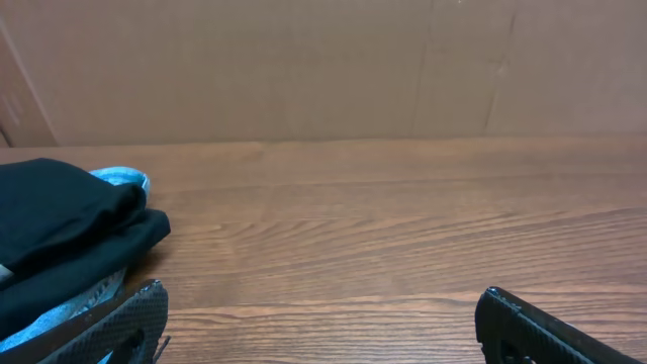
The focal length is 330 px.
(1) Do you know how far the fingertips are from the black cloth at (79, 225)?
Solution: 9.7 inches.
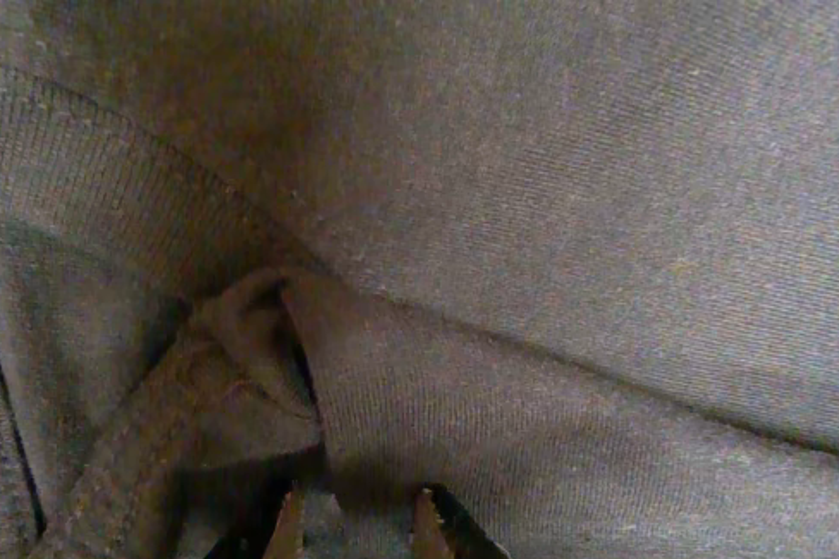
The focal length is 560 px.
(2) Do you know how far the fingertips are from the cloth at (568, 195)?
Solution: 2.4 inches.
